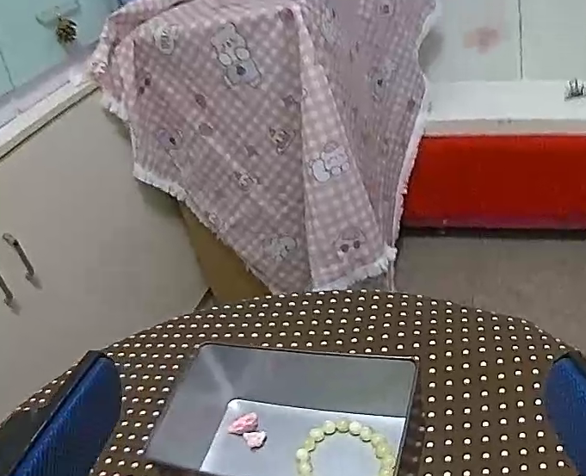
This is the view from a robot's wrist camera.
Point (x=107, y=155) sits 110.3 centimetres from the camera.
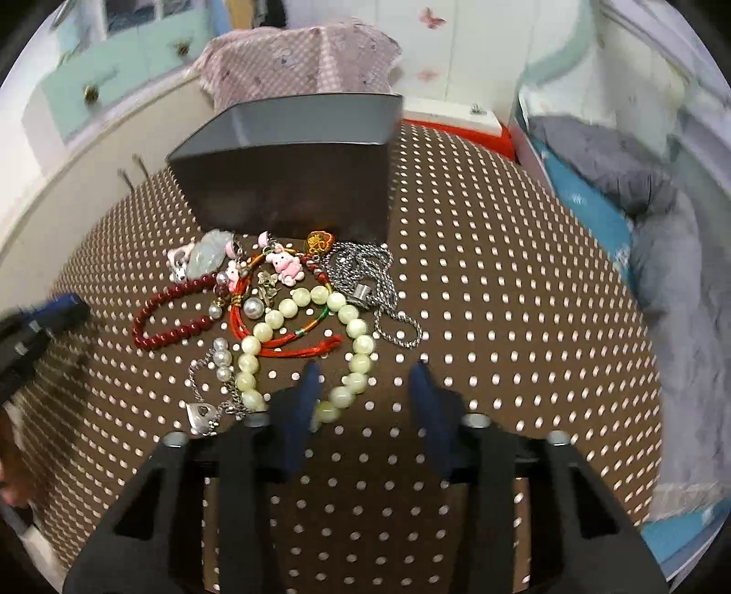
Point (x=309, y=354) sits 12.5 centimetres from the camera.
